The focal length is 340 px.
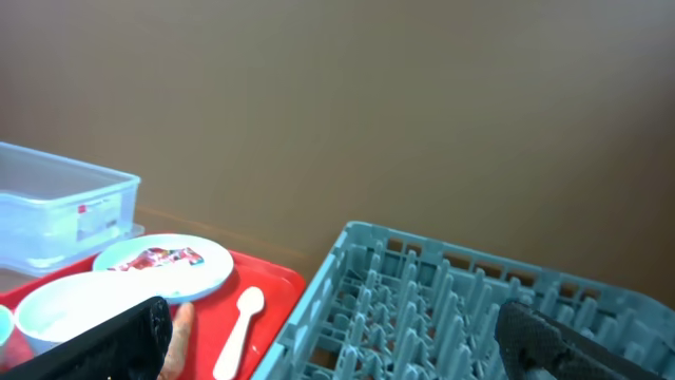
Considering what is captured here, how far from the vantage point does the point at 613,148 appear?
524 millimetres

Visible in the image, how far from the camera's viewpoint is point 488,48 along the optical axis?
0.532m

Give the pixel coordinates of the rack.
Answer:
(476,306)

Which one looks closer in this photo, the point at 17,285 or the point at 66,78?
the point at 17,285

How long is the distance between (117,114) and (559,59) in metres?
0.811

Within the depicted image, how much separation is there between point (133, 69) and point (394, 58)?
509 mm

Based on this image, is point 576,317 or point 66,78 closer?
point 576,317

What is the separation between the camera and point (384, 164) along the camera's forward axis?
60.4cm

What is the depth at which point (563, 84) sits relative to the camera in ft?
1.704

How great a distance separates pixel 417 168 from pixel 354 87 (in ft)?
0.579

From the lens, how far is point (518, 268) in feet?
1.827

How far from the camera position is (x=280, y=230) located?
0.674 m

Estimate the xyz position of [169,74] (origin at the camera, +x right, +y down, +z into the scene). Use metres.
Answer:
(-0.318, -0.222, 0.657)

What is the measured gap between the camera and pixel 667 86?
1.618ft

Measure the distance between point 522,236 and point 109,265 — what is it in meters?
0.643

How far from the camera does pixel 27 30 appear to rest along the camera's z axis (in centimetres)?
70.2

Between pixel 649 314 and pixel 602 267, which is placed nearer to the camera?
pixel 649 314

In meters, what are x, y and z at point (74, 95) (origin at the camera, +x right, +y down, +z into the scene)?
(-0.546, -0.197, 0.712)
